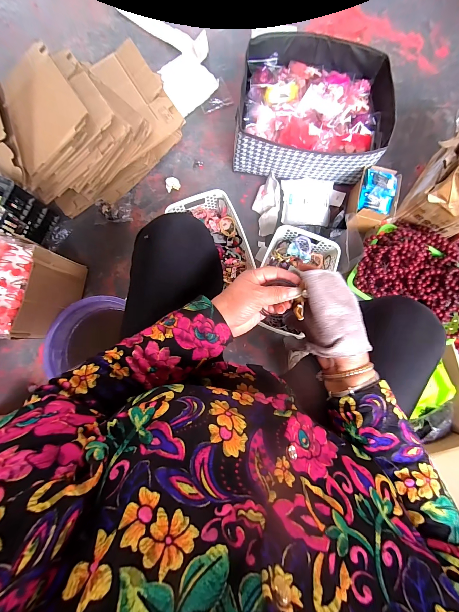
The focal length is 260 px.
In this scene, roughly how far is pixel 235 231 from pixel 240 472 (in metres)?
0.674

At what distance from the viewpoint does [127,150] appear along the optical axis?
77.9 cm

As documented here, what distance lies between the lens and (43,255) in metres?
0.627

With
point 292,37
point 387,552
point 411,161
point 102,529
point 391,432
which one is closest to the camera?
point 102,529

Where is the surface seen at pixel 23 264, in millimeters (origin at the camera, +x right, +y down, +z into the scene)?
(-478, -97, 602)

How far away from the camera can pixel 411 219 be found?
2.594 feet

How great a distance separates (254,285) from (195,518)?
23.5 cm

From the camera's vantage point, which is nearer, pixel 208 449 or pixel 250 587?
pixel 250 587

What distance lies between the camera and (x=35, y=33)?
93.7 cm

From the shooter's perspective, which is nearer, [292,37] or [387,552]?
[387,552]

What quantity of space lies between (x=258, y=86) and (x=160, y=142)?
33.7cm

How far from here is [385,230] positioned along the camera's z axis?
0.766 m

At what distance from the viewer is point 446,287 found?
0.692 meters

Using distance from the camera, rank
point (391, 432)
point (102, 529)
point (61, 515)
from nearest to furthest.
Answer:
point (61, 515)
point (102, 529)
point (391, 432)

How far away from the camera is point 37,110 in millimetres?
680

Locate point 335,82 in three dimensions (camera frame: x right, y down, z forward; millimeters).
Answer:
(317, -668, 774)

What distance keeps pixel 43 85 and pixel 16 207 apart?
320 millimetres

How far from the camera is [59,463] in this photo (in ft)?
0.618

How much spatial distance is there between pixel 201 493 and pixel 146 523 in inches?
1.60

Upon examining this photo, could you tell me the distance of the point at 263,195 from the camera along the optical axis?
0.834 metres

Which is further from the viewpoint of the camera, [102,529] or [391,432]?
[391,432]

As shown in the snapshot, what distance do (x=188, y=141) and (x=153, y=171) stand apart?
0.164 metres

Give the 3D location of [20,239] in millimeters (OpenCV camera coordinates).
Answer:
(-493, -158, 610)
